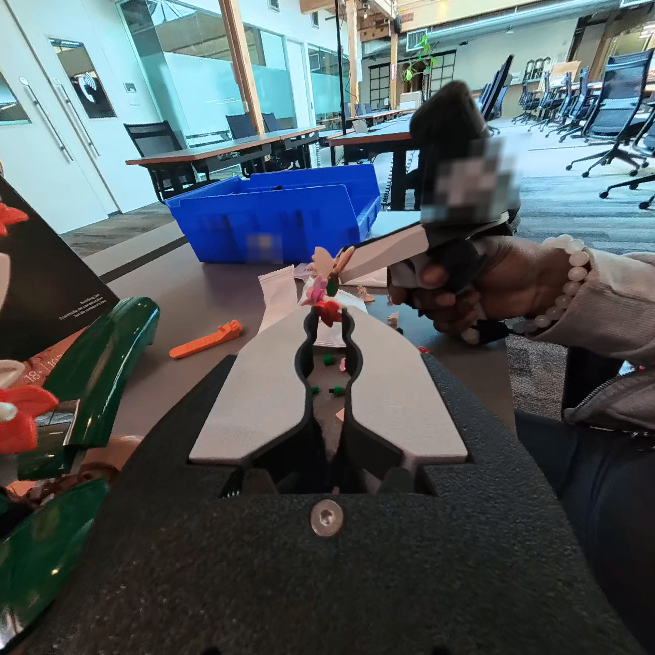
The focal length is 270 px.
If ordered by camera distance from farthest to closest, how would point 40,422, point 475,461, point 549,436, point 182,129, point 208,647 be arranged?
point 182,129, point 549,436, point 40,422, point 475,461, point 208,647

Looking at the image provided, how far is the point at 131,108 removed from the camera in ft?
13.838

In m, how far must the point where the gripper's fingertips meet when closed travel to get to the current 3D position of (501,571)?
0.115

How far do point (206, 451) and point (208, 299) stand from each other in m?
0.336

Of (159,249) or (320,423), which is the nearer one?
(320,423)

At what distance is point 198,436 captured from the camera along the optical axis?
69 mm

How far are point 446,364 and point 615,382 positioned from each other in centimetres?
16.8

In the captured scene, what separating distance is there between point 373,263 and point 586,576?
13.9cm

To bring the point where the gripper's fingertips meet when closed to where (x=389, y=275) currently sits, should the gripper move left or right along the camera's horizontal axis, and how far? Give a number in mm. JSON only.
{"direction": "right", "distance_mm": 47}

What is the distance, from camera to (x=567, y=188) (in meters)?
2.770

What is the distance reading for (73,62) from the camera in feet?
11.623

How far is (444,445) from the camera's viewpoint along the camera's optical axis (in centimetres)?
6.5

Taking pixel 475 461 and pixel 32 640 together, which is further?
pixel 475 461

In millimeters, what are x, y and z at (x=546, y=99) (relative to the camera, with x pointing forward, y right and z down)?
(4959, 3955, -4109)

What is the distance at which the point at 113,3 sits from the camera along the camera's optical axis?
3.825 meters

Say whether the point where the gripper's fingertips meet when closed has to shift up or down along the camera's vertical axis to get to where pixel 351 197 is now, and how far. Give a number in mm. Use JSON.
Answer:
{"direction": "up", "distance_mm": 236}

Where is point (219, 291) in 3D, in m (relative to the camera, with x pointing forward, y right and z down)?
(0.384, -0.151, -0.051)

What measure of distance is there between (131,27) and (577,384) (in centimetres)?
651.7

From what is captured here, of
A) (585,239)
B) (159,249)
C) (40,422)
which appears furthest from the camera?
(585,239)

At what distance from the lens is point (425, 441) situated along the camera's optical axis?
6.7 centimetres

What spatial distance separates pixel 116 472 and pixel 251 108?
506.8 cm

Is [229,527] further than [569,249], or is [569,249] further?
[569,249]

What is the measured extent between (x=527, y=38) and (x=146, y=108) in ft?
22.142

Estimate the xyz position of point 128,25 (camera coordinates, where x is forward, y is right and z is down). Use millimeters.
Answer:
(3967, -2879, -4361)

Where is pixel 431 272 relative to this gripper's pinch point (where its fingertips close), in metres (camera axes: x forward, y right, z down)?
(0.029, 0.065, -0.026)

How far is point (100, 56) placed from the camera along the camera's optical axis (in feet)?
12.409

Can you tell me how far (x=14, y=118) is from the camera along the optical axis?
3.168 m
